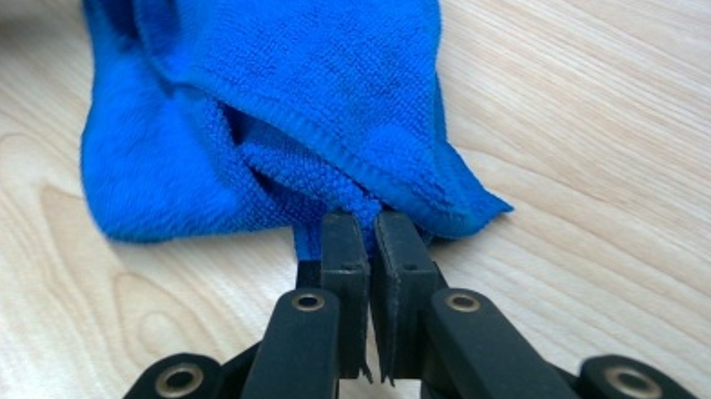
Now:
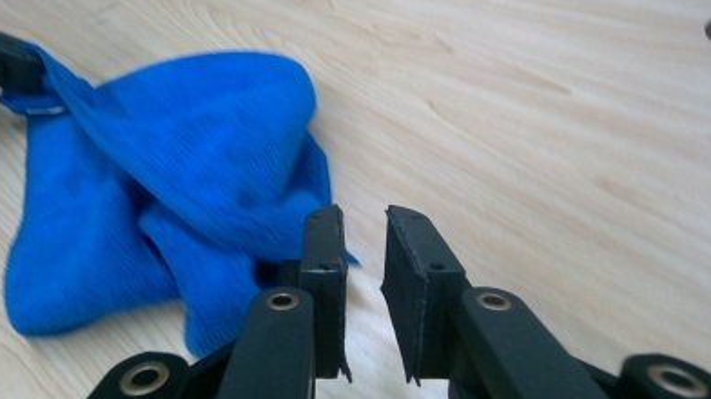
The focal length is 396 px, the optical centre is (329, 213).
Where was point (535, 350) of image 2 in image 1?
on the gripper
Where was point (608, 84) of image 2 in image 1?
out of view
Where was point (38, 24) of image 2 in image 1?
out of view
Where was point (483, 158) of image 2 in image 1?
[614, 43]
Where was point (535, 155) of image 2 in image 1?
[679, 40]
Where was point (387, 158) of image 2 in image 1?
[502, 40]
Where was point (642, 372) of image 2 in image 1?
on the gripper
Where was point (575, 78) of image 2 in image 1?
out of view
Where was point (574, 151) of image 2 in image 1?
out of view
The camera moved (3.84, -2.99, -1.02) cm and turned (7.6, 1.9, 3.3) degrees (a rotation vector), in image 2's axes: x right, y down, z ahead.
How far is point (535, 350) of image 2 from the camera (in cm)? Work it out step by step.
Same point in image 1: it moves with the camera, so can't triangulate
Depth by eye ≈ 5.6 cm
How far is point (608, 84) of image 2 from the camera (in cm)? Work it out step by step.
Same point in image 1: out of view, so can't triangulate
Depth by eye ≈ 21.3 cm
